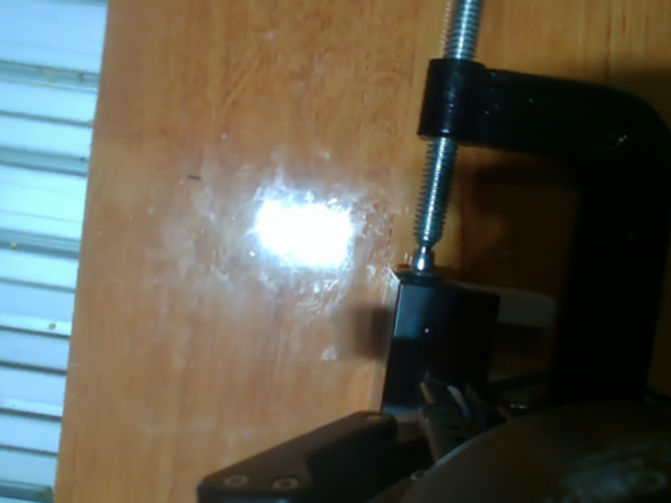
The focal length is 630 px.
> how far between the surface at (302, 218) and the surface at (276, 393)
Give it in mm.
Approx. 97 millimetres.
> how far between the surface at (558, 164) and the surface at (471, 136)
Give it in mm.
Approx. 56 millimetres.
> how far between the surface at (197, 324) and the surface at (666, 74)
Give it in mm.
Approx. 284 millimetres.
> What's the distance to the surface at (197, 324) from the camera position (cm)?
Approx. 34.8 centimetres.
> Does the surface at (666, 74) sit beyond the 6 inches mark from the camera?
Yes.
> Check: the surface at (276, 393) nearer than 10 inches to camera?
No.
